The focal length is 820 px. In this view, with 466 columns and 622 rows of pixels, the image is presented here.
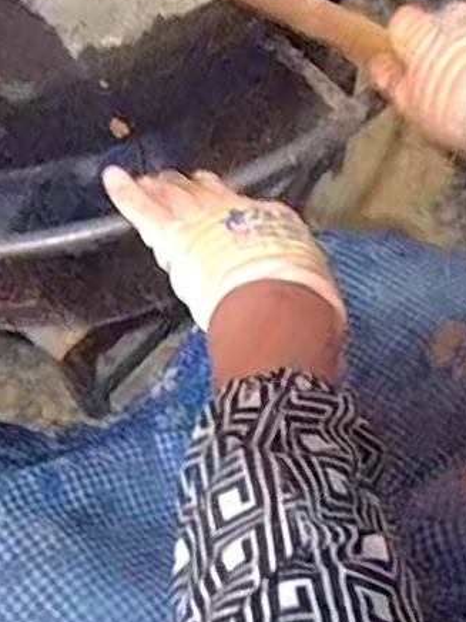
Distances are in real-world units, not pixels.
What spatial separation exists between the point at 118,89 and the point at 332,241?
182mm

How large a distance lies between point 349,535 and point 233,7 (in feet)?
1.317

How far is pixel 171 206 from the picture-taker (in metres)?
0.467

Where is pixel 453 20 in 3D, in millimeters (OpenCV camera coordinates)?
(127, -166, 480)

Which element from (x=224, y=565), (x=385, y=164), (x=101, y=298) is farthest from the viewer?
(x=385, y=164)

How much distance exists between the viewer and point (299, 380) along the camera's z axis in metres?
0.345

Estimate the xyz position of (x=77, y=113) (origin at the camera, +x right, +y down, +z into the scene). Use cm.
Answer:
(-10.1, -12.8, 54.4)

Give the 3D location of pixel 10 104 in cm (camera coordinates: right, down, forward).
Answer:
(-14.3, -13.2, 53.8)

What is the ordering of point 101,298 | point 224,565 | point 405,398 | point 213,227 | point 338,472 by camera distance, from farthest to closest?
point 101,298, point 405,398, point 213,227, point 338,472, point 224,565

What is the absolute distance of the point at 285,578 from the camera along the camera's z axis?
26.7 centimetres

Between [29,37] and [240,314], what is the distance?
0.270m

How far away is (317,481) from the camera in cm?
30.0

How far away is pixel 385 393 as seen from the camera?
50.1 centimetres

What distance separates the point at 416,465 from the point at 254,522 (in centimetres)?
20.5

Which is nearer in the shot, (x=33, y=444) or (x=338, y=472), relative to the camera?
(x=338, y=472)

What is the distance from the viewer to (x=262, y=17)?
1.854 feet

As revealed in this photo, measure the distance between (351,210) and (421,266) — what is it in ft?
1.875

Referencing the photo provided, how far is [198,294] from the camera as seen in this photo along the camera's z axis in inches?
17.01

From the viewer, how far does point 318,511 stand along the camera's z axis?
287 mm

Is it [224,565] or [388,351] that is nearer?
[224,565]

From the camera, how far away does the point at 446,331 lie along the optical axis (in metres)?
0.515

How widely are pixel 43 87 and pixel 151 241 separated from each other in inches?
5.93

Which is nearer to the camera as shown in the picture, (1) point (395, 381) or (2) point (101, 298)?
(1) point (395, 381)
